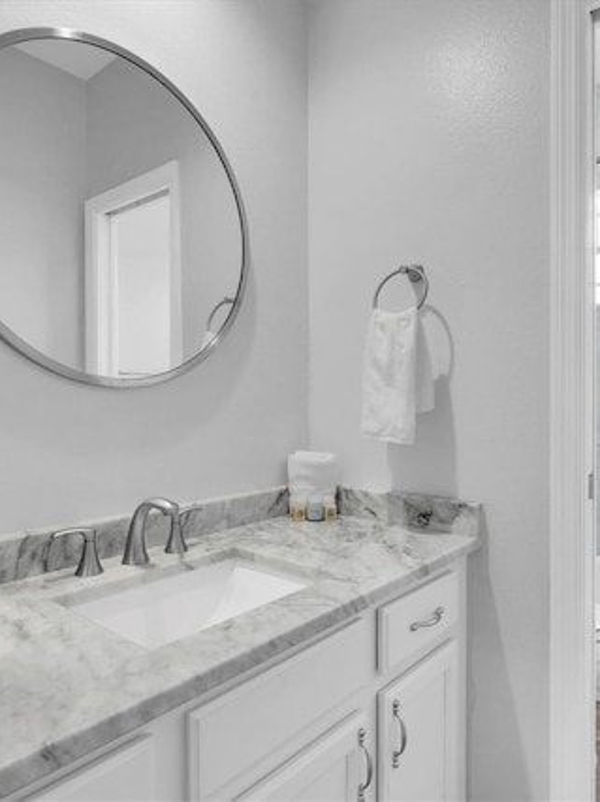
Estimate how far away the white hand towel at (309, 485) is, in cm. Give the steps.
Edge pixels: (302, 450), (302, 509)
Real size ≈ 17.0 cm
Size in pixels = 509 - 450 = 59 px
Focal length ≈ 570 px
Distance = focal length · real size / size in pixels = 570 · 17.0 / 59 = 164.2 cm
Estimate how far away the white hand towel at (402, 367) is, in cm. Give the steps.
Edge pixels: (398, 311), (398, 445)
Real size ≈ 35.3 cm
Size in pixels = 445 - 311 = 134 px
Distance = focal length · real size / size in pixels = 570 · 35.3 / 134 = 150.2 cm
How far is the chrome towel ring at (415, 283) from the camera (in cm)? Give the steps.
Edge pixels: (374, 291), (429, 291)
Real size ≈ 15.3 cm
Size in pixels = 429 - 374 = 55 px
Distance = focal length · real size / size in pixels = 570 · 15.3 / 55 = 158.6 cm
